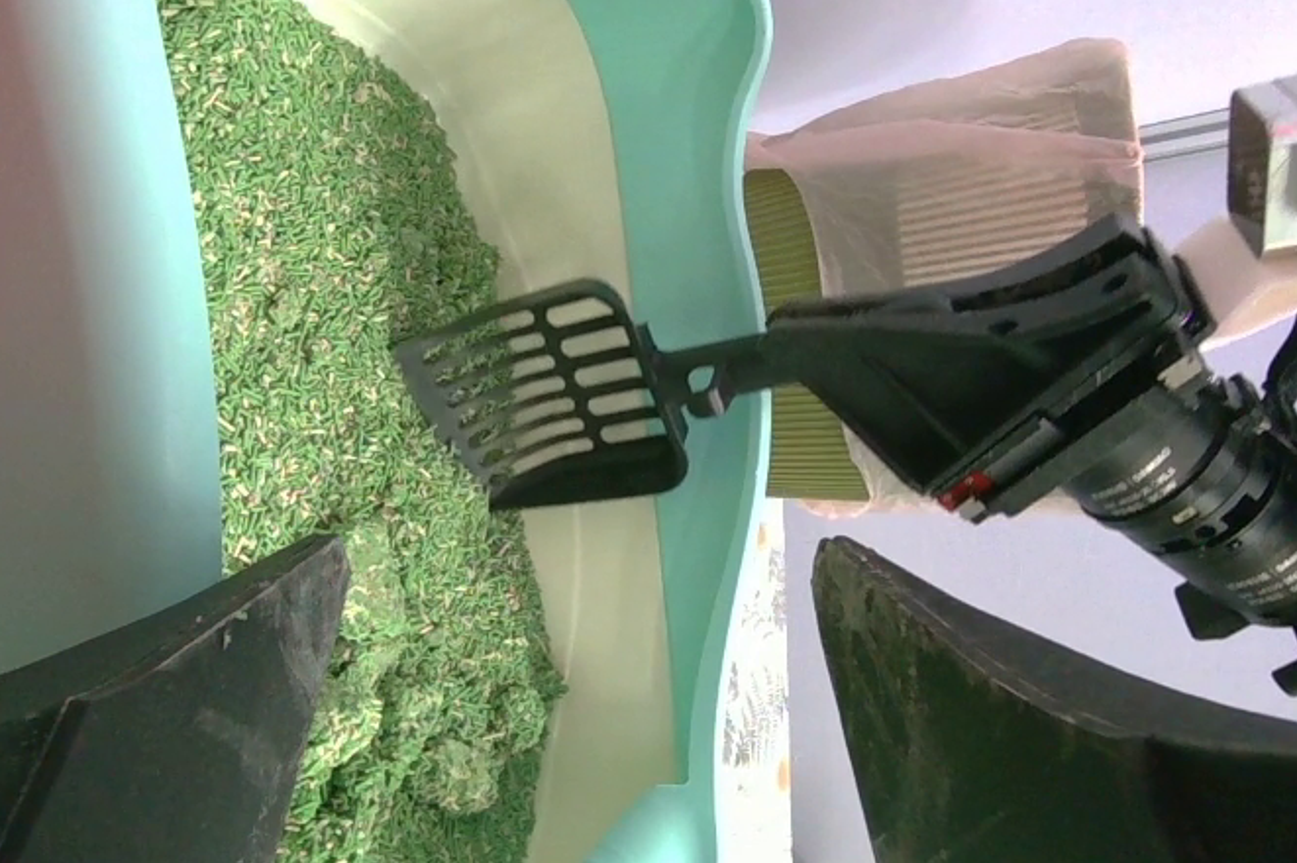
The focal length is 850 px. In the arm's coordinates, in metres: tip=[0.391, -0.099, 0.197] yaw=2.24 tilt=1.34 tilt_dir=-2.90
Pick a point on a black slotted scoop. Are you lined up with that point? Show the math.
Black slotted scoop: pixel (556, 395)
Going straight down, the gripper lands at: (31, 571)
Error right in the picture ≈ 0.170 m
Error up in the picture ≈ 0.083 m
Picture right, in the arm's axes = (cos(yaw), sin(yaw)) = (cos(2.24), sin(2.24)) = (-0.620, 0.784)
Picture up, in the arm's axes = (-sin(yaw), cos(yaw)) = (-0.784, -0.620)
Move = error right × picture right + error up × picture up = 0.170 × (-0.620, 0.784) + 0.083 × (-0.784, -0.620) = (-0.170, 0.082) m
New position = tip + move = (0.391, -0.099) + (-0.170, 0.082) = (0.221, -0.017) m
Length of the move = √((-0.170)² + 0.082²) = 0.189 m
Lined up (within 0.02 m)? 0.189 ≥ 0.02, so no
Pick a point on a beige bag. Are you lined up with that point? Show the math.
Beige bag: pixel (929, 142)
Going straight down, the gripper lands at: (31, 571)
Error right in the picture ≈ 0.276 m
Error up in the picture ≈ 0.219 m
Picture right, in the arm's axes = (cos(yaw), sin(yaw)) = (cos(2.24), sin(2.24)) = (-0.620, 0.784)
Picture up, in the arm's axes = (-sin(yaw), cos(yaw)) = (-0.784, -0.620)
Move = error right × picture right + error up × picture up = 0.276 × (-0.620, 0.784) + 0.219 × (-0.784, -0.620) = (-0.343, 0.081) m
New position = tip + move = (0.391, -0.099) + (-0.343, 0.081) = (0.048, -0.018) m
Length of the move = √((-0.343)² + 0.081²) = 0.352 m
Lined up (within 0.02 m)? 0.352 ≥ 0.02, so no
